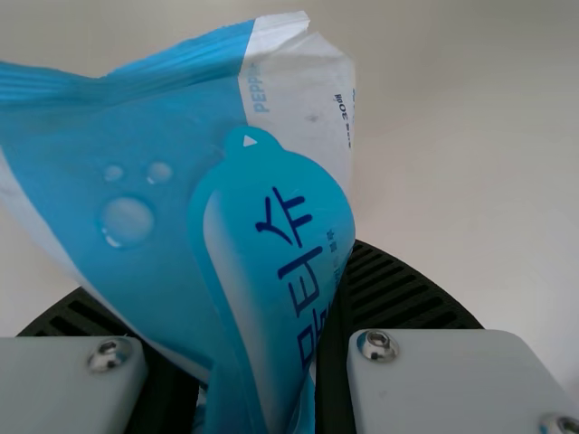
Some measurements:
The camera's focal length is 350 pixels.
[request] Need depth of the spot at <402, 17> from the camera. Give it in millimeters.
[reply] 228 mm
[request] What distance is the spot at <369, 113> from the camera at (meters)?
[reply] 0.226 m
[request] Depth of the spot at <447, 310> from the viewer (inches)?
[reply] 3.2 in
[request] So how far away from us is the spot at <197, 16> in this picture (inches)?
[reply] 7.6 in
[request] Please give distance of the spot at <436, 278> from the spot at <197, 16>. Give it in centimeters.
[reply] 22.5 cm
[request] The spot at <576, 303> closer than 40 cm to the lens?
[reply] yes
